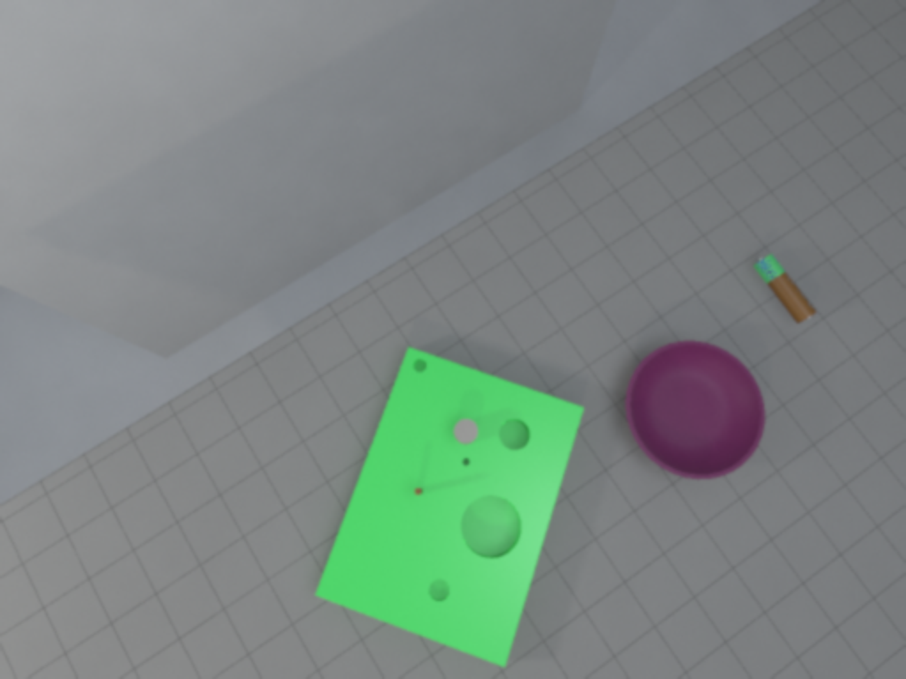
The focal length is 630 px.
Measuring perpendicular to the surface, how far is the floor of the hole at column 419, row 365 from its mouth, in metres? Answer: 0.007 metres
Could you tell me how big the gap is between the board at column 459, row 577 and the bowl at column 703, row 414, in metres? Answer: 0.026 metres
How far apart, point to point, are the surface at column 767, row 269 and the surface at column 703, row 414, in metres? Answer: 0.111 metres
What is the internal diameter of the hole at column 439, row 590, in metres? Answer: 0.013 metres
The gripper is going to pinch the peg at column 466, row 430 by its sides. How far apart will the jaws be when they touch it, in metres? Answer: 0.015 metres
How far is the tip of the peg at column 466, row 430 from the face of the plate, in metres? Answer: 0.012 metres
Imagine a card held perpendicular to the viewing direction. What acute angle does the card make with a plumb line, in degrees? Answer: 77°
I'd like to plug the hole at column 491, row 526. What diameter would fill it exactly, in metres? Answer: 0.038 metres
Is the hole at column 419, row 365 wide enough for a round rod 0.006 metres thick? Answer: Yes
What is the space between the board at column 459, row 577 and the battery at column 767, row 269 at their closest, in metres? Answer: 0.159 metres
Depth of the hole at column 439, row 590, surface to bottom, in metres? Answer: 0.005 metres
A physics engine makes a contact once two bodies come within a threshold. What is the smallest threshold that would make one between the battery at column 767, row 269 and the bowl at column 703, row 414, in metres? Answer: 0.057 metres
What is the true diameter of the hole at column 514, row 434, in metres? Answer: 0.020 metres
